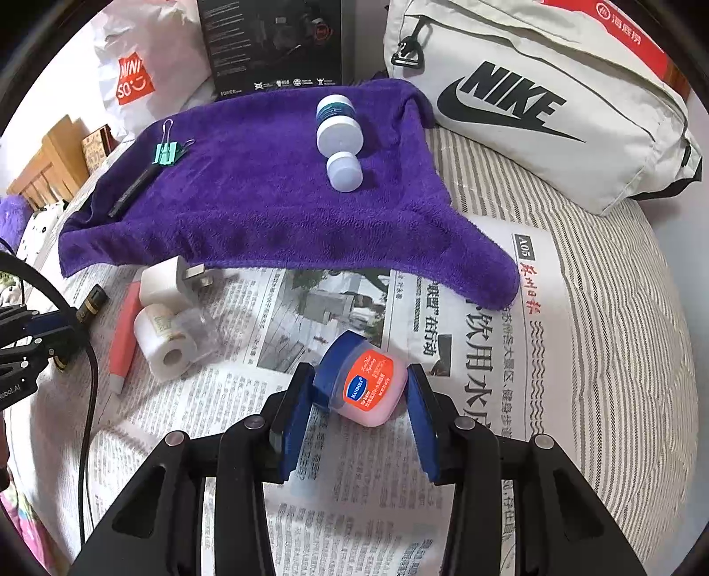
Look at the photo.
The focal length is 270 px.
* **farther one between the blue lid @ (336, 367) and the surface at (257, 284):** the surface at (257, 284)
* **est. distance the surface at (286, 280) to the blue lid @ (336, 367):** 6.8 centimeters
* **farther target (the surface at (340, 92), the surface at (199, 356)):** the surface at (340, 92)
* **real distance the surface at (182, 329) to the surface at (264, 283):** 5.5 centimeters
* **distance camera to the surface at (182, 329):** 11.3 centimeters
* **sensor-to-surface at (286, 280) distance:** 15.2 centimeters
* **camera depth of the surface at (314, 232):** 13.0 centimeters
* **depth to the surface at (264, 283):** 15.1 centimeters
